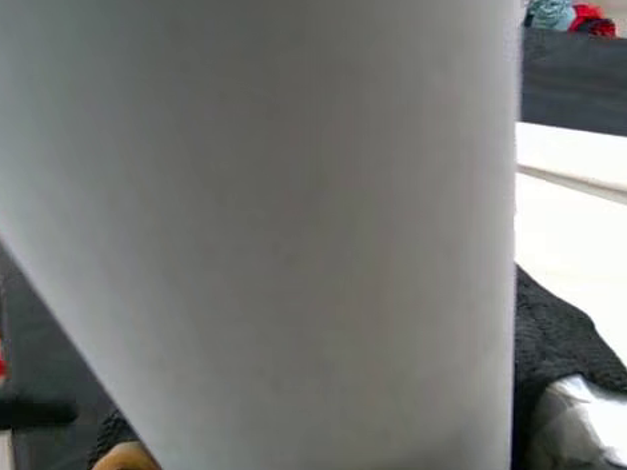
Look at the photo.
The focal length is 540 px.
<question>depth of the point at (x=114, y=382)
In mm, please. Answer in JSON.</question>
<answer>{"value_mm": 62}</answer>
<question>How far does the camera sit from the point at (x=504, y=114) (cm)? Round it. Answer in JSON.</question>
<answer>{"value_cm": 5}</answer>
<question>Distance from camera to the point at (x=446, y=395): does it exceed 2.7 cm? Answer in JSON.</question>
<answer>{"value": true}</answer>
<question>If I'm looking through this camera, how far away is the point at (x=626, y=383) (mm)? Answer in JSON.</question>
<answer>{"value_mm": 69}</answer>
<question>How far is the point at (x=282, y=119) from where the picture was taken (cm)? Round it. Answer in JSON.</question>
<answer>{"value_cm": 4}</answer>
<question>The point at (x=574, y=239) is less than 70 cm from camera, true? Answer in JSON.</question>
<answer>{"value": true}</answer>
